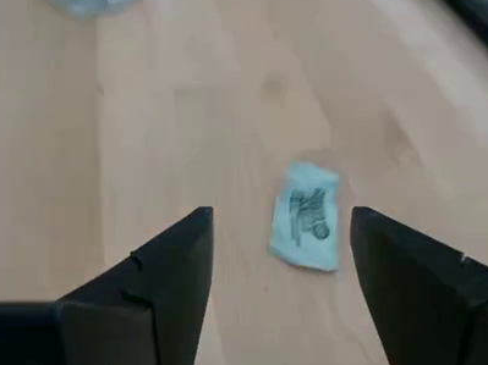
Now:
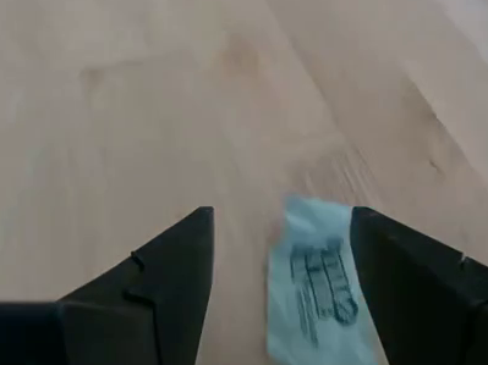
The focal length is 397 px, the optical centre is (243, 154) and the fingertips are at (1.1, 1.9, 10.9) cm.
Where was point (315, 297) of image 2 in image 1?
[302, 222]
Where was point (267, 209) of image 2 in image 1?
[279, 175]
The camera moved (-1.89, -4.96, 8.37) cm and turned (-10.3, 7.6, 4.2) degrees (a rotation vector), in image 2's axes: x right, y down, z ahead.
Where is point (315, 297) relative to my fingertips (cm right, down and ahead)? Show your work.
Match in image 1: (302, 222)
Lens distortion: small
Corrected for the turn = (302, 222) rotated by (10.3, -7.6, -4.2) degrees = (250, 147)
Shift in y = 147 - 297 = -150 px
Pixels from centre = 147 - 154 = -7 px
Depth = (focal length · move down - pixels from centre · move ahead) / shift = (397 · (-4.96) - (-7) · 8.37) / (-150) = (-1969.12 - (-58.59)) / (-150) = -1910.53 / (-150) = 12.7 cm
Right of the camera = (x - centre x) · depth / focal length = (315 - 243) · 12.7 / 397 = 2.3 cm
Down from the camera = (y - centre y) · depth / focal length = (297 - 154) · 12.7 / 397 = 4.6 cm
From the fingertips = (right, down, depth) - fingertips = (2.3, 4.6, 12.7) - (1.1, 1.9, 10.9) = (1.2, 2.7, 1.8) cm
Would closing now pinch that exact spot? no
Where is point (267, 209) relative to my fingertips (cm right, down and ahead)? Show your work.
Match in image 1: (279, 175)
Lens distortion: small
Corrected for the turn = (279, 175) rotated by (10.3, -7.6, -4.2) degrees = (225, 103)
Shift in y = 103 - 209 = -106 px
Pixels from centre = 103 - 154 = -51 px
Depth = (focal length · move down - pixels from centre · move ahead) / shift = (397 · (-4.96) - (-51) · 8.37) / (-106) = (-1969.12 - (-426.87)) / (-106) = -1542.25 / (-106) = 14.5 cm
Right of the camera = (x - centre x) · depth / focal length = (267 - 243) · 14.5 / 397 = 0.9 cm
Down from the camera = (y - centre y) · depth / focal length = (209 - 154) · 14.5 / 397 = 2.0 cm
From the fingertips = (right, down, depth) - fingertips = (0.9, 2.0, 14.5) - (1.1, 1.9, 10.9) = (-0.2, 0.1, 3.6) cm
Would closing now pinch that exact spot? no
